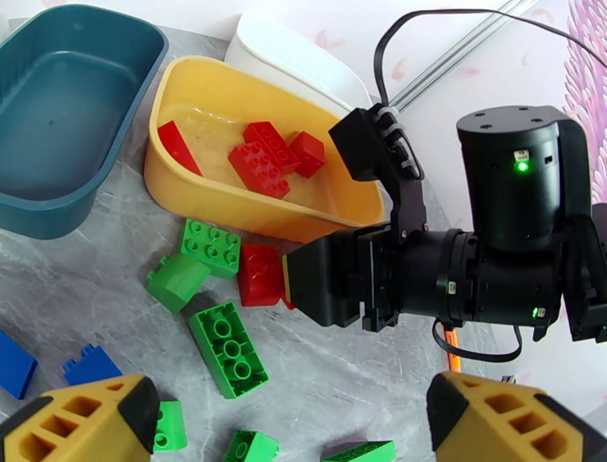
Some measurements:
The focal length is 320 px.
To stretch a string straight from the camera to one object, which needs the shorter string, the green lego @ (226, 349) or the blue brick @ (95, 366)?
the blue brick
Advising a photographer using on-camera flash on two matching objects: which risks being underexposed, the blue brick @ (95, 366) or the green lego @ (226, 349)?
the green lego
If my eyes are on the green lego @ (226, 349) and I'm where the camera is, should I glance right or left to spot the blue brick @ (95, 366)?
left
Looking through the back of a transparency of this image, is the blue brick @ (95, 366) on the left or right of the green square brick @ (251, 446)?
right
